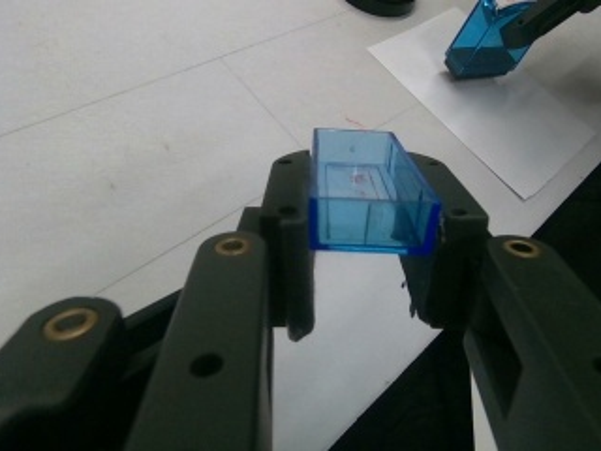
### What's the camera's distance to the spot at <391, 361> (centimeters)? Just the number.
18.3

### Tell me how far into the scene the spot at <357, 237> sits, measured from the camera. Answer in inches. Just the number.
3.6

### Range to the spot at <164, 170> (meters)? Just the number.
0.206

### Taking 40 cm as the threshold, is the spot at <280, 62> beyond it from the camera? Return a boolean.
False

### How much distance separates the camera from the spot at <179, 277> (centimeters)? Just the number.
18.3

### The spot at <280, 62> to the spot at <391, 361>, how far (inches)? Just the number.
7.4

